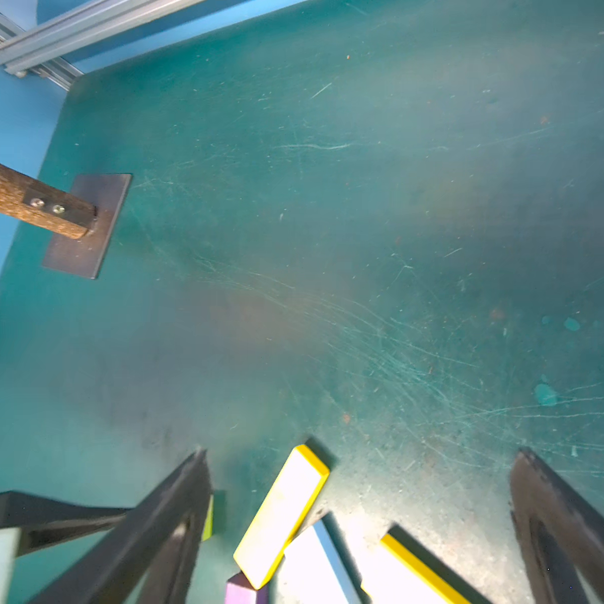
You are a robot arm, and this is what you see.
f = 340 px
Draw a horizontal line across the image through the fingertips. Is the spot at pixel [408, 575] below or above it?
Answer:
below
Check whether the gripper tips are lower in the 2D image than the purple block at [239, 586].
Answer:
no
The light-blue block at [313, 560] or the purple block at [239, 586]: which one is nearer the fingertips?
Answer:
the light-blue block
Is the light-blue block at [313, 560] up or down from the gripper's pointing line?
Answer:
down
